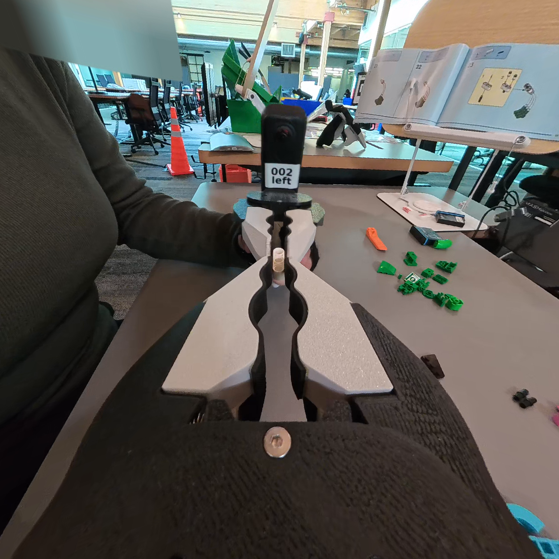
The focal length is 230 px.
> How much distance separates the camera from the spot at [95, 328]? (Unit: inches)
11.7
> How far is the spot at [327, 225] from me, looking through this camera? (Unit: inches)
19.2
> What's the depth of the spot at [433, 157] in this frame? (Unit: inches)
28.6
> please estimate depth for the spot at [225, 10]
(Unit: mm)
4694
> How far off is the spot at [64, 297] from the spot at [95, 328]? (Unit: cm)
10.0
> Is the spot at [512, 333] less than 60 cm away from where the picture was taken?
yes
